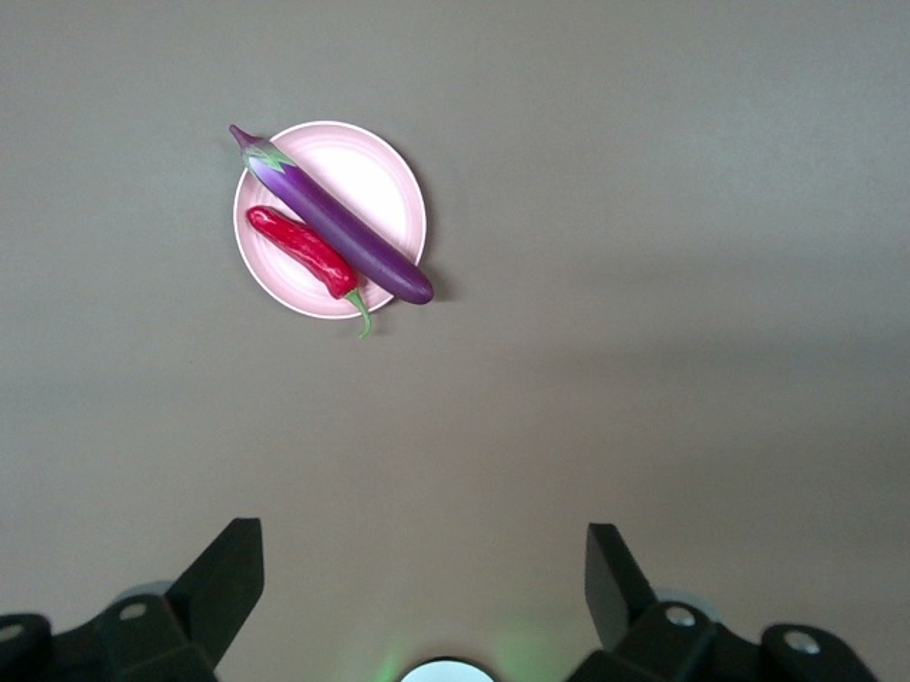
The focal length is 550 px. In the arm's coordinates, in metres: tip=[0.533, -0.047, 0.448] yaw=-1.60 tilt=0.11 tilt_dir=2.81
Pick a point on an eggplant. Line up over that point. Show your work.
Eggplant: at (361, 247)
Going straight down, the gripper lands at: (463, 323)
Gap right in the image ≈ -0.096 m
Gap up in the image ≈ 0.085 m
Image right, in the arm's axes = (cos(yaw), sin(yaw)) = (cos(-1.60), sin(-1.60)) = (-0.029, -1.000)
Image up, in the arm's axes = (-sin(yaw), cos(yaw)) = (1.000, -0.029)
Move = gap right × image right + gap up × image up = -0.096 × (-0.029, -1.000) + 0.085 × (1.000, -0.029) = (0.088, 0.094) m
New position = tip + move = (0.533, -0.047) + (0.088, 0.094) = (0.621, 0.047) m
Length of the move = √(0.088² + 0.094²) = 0.129 m
Lined up before the move (within 0.02 m)? 0.129 ≥ 0.02, so no
